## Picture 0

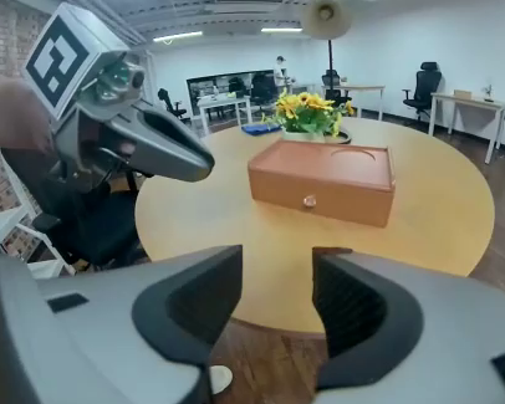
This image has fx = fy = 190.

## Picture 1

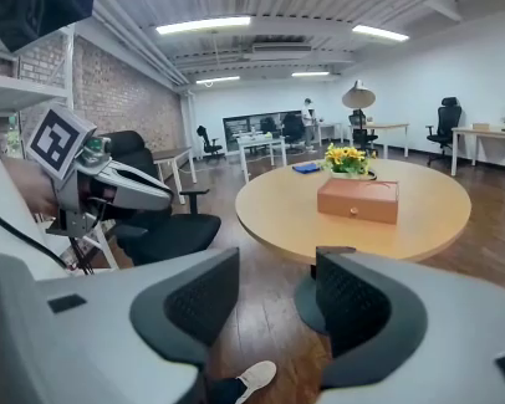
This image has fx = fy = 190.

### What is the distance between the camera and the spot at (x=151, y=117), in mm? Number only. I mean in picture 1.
3277

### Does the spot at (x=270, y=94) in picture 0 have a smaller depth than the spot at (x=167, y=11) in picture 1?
No

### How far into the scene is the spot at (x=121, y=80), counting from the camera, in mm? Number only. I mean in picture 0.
131

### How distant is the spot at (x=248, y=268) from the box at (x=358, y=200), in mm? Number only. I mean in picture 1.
1222

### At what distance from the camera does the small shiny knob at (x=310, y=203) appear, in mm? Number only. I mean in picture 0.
287

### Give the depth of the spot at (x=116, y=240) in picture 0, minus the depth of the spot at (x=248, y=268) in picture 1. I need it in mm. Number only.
-793

